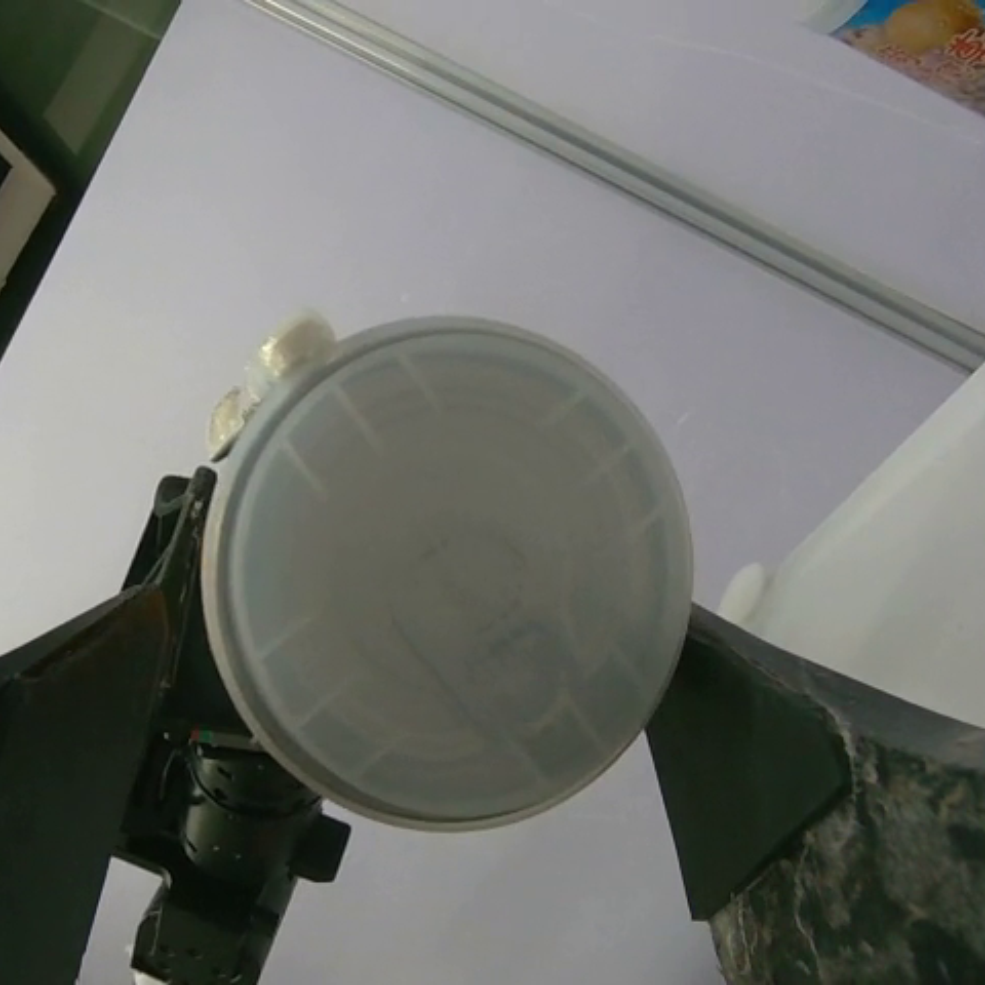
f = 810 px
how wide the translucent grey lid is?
64 mm
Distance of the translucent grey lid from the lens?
101 mm
